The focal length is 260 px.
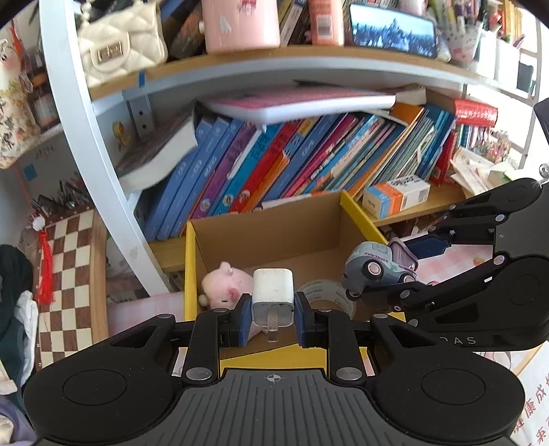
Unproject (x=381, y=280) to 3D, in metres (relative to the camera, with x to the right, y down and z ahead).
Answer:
(0.076, 0.030, 0.169)

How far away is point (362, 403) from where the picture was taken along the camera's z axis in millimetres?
48

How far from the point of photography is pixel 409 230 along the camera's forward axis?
0.490 meters

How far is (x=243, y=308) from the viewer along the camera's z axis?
0.388 feet

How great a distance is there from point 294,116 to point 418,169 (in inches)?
15.30

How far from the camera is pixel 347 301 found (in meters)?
0.338

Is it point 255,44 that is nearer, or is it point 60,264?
point 255,44

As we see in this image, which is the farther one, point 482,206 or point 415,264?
point 415,264

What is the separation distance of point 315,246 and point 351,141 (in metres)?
0.192

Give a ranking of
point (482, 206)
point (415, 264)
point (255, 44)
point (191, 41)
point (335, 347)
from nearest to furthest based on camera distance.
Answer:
point (335, 347) → point (482, 206) → point (415, 264) → point (255, 44) → point (191, 41)

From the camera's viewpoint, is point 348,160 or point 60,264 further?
point 348,160

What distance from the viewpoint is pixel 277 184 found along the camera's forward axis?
16.79 inches

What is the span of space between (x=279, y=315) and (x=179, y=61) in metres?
0.272

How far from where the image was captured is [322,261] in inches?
17.08

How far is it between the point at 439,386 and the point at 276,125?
0.381m

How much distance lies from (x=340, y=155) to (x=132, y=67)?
13.63 inches

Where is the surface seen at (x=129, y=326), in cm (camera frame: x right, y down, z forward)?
(-23.7, 14.5, 35.2)

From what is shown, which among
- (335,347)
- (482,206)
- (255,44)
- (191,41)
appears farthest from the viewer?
(191,41)

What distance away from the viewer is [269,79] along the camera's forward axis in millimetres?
467

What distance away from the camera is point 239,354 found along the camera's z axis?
310 millimetres

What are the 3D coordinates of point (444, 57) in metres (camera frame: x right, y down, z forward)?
(0.272, -0.290, 0.266)

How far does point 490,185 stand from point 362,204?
1.005ft

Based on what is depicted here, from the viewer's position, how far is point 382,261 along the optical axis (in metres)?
0.173
